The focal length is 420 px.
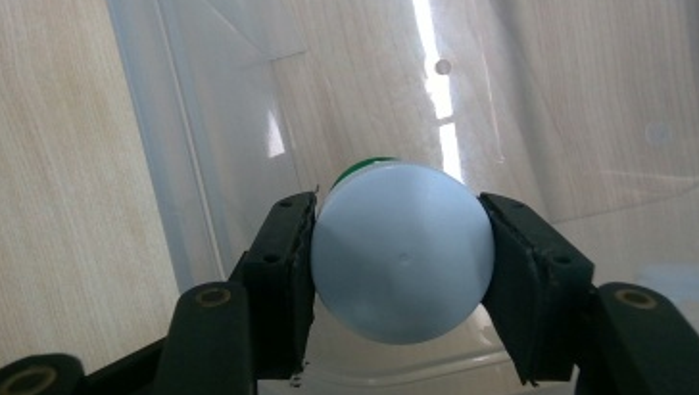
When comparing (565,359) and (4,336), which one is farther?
(4,336)

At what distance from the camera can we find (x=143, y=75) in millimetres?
173

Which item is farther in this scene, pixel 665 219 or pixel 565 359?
pixel 665 219

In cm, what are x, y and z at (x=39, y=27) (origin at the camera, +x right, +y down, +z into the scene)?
(-12.7, -7.0, 17.4)

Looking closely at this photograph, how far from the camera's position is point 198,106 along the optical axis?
0.17m

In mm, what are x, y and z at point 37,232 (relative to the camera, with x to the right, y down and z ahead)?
(-134, 15, 182)

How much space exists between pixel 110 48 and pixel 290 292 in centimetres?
15.4

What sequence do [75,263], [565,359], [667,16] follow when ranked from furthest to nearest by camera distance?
[75,263] > [667,16] > [565,359]

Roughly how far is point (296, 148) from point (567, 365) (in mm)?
127

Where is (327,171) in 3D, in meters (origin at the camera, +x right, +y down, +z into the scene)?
(-0.009, -0.011, 0.173)

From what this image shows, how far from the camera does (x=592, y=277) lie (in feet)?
0.23

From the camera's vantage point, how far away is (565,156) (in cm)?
16.7

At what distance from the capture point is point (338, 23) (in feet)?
0.55

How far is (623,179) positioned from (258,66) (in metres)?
0.16

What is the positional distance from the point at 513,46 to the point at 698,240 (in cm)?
11.1

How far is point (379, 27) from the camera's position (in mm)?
166

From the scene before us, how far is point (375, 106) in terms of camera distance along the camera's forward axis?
169mm

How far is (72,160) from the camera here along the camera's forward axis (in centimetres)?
17.8

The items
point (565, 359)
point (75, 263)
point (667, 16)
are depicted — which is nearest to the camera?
point (565, 359)

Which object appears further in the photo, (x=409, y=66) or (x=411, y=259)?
(x=409, y=66)

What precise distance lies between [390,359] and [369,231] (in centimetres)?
11.2

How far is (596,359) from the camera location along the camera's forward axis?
0.07m
